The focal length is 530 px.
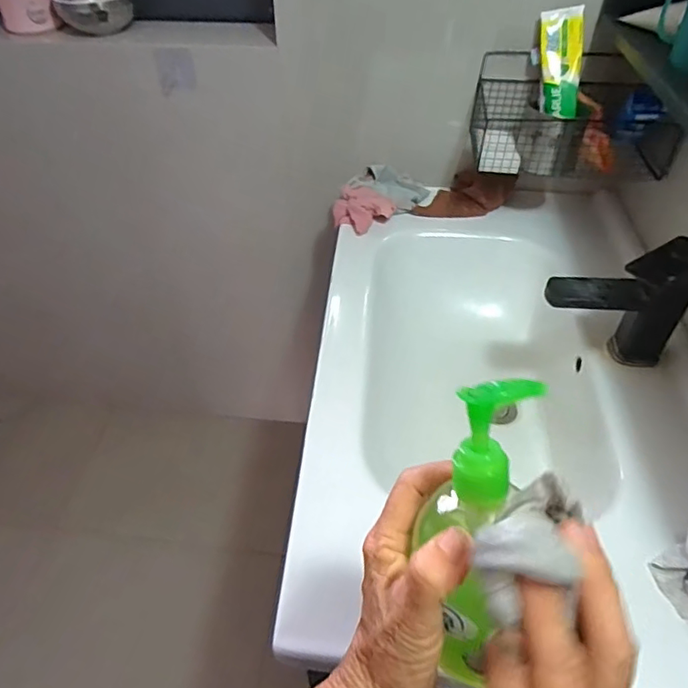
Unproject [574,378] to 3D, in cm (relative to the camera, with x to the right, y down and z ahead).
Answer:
(31.3, 4.6, 74.5)

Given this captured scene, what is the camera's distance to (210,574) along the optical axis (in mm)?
1527

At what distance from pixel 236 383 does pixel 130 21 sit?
3.225ft

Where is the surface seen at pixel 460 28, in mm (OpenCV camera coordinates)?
(220, -598, 1004)

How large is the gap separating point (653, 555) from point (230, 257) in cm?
119.3

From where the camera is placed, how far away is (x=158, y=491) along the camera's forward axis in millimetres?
1611

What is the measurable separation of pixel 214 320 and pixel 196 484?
1.634 feet

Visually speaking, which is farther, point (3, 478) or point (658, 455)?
point (3, 478)

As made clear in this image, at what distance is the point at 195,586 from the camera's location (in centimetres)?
151.8

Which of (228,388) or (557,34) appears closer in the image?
(557,34)

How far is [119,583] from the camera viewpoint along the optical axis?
4.972ft

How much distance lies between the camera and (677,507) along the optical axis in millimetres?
570

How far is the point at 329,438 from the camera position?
0.625 meters

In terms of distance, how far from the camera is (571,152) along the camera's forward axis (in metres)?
0.779

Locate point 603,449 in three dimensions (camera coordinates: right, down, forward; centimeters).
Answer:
(30.1, 12.2, 64.1)

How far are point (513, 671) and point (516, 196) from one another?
87.8 centimetres

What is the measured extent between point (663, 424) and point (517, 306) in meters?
0.280

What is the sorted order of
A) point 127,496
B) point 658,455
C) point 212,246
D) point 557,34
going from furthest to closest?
point 127,496
point 212,246
point 557,34
point 658,455

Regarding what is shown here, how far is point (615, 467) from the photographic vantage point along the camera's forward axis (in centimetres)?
61.2

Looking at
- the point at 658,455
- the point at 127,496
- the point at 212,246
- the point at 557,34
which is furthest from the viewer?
the point at 127,496

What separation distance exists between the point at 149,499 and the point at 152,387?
0.340m

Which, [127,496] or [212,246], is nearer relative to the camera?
[212,246]

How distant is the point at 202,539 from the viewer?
1.566 meters
